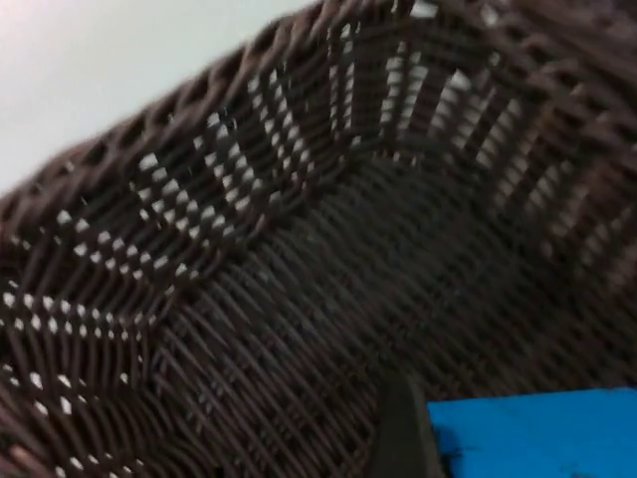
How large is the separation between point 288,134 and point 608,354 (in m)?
0.127

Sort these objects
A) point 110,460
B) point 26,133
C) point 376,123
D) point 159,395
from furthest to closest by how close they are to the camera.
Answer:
point 26,133, point 376,123, point 159,395, point 110,460

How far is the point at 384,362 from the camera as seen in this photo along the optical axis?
19.9 centimetres

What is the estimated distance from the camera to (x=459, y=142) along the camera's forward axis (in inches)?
8.51

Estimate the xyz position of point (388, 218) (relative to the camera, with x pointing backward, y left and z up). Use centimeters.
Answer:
(-21.7, -2.6, 1.3)

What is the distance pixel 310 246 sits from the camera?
0.701ft

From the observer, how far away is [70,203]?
169 millimetres

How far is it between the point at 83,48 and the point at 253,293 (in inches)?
5.35

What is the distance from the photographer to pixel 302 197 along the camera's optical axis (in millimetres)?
218

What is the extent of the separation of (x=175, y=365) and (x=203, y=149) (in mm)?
71

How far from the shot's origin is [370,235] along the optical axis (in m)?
0.214

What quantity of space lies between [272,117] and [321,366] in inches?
3.25

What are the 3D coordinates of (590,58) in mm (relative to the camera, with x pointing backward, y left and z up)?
(-178, -80, 58)

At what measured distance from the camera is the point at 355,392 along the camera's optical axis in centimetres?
19.6

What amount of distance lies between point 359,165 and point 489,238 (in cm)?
5.3

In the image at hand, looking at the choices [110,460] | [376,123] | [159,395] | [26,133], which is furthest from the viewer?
[26,133]

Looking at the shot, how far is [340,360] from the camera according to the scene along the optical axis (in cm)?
19.9

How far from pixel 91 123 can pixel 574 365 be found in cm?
20.1

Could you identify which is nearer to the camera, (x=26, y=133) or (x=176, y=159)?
(x=176, y=159)

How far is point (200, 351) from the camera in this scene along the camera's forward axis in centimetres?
20.2

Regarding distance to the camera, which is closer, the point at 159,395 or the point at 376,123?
the point at 159,395

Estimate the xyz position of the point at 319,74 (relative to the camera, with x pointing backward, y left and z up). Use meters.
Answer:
(-0.192, -0.001, 0.058)

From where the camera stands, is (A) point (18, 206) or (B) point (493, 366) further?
(B) point (493, 366)
